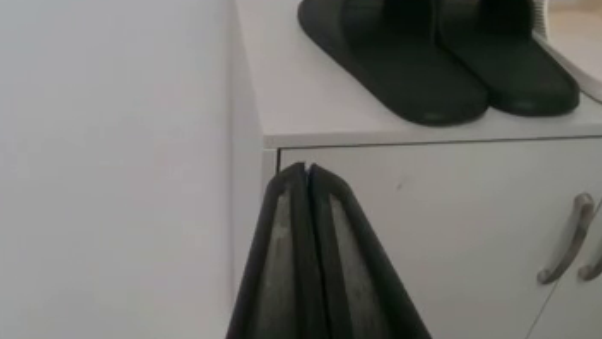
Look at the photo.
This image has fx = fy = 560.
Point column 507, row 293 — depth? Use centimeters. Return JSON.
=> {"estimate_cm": 43.0}
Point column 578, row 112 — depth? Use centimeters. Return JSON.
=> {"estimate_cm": 35.4}
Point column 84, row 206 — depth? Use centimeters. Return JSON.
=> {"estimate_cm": 61.9}
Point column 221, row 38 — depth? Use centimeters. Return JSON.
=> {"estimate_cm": 54.2}
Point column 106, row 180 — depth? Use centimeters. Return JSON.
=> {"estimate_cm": 60.5}
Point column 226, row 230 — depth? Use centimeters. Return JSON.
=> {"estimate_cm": 66.5}
